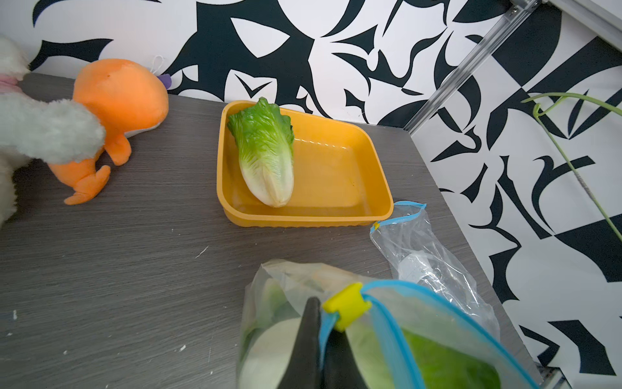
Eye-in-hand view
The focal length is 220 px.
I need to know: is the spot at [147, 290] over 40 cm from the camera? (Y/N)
N

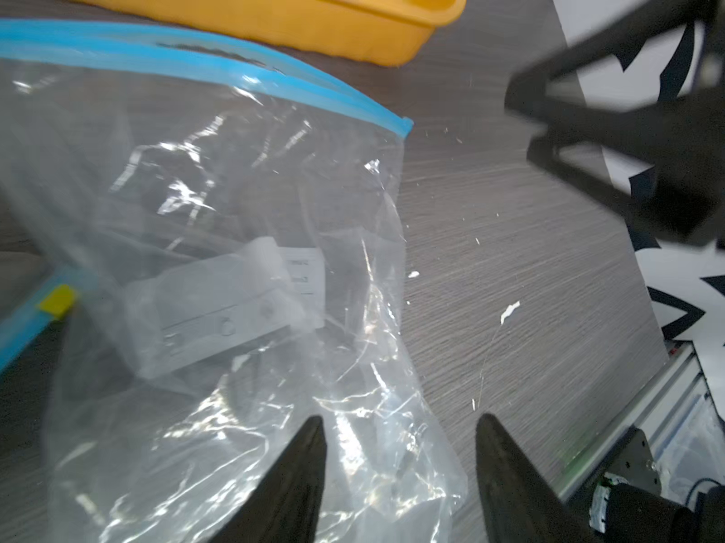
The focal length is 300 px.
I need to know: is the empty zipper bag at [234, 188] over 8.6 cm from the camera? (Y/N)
Y

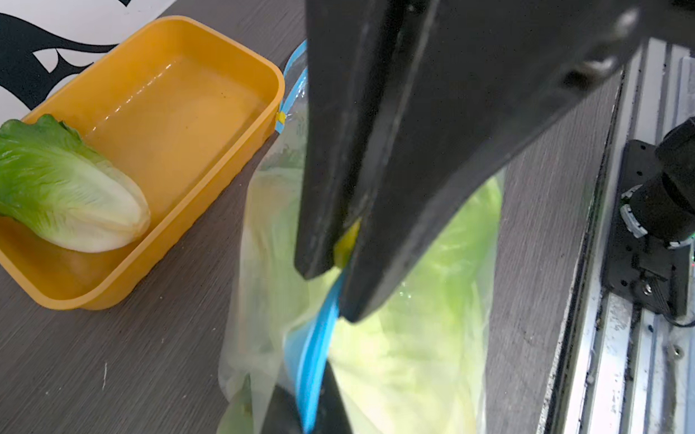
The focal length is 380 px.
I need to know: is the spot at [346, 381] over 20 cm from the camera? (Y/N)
N

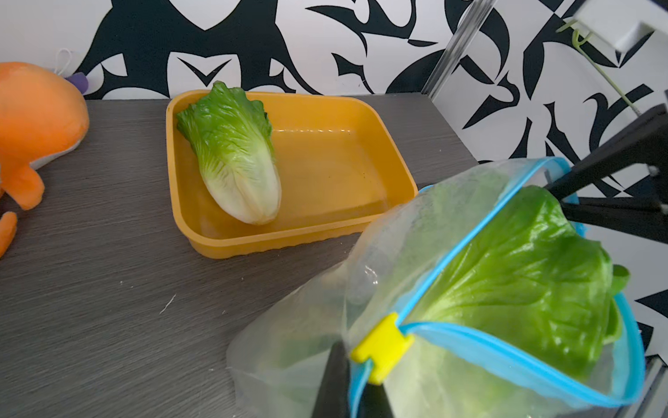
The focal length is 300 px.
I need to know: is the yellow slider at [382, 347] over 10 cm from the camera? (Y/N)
N

